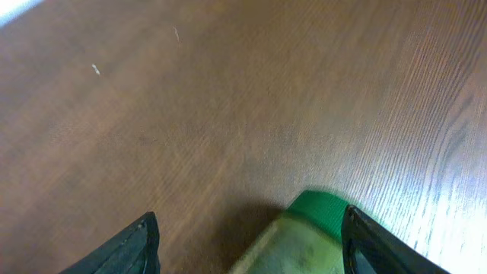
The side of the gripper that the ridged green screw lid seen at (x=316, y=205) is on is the right.
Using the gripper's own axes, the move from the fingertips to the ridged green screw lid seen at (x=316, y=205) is 0.045 m right, 0.030 m down and 0.045 m forward.
